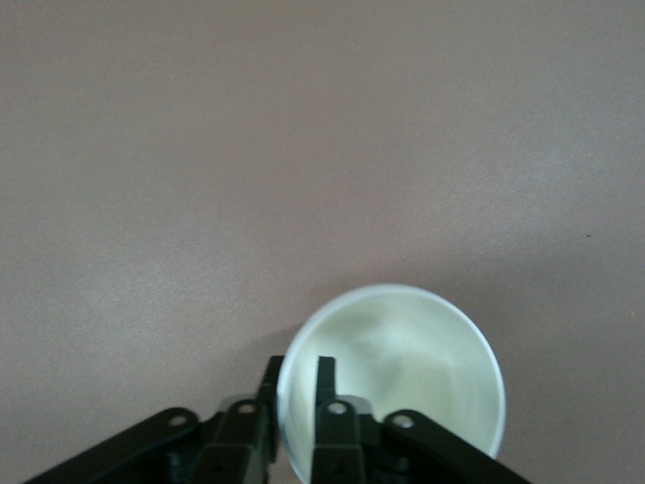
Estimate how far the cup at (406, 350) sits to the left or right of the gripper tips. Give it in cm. 5.0 to the right
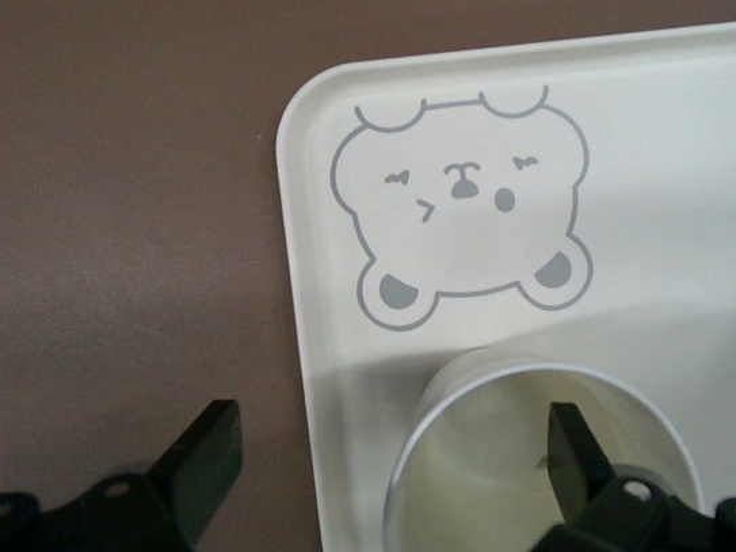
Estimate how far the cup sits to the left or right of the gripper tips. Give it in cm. 2.7 to the right
